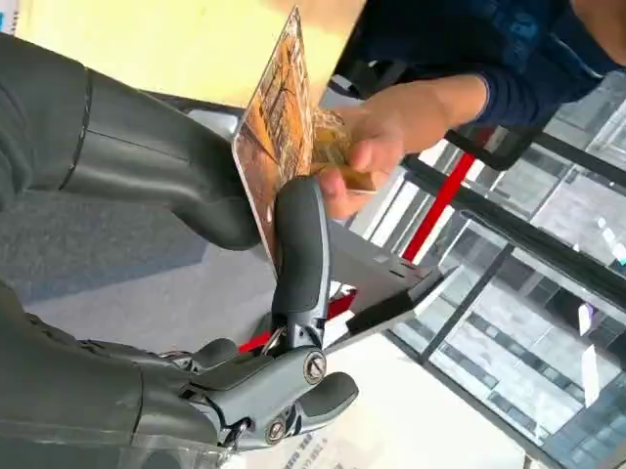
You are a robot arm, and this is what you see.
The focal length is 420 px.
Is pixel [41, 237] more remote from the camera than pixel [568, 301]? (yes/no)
no
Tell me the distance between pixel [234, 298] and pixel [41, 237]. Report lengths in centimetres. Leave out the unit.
160
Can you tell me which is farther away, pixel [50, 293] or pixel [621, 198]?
pixel [621, 198]
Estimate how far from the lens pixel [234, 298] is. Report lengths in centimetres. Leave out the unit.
287
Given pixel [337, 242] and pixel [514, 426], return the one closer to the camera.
pixel [337, 242]
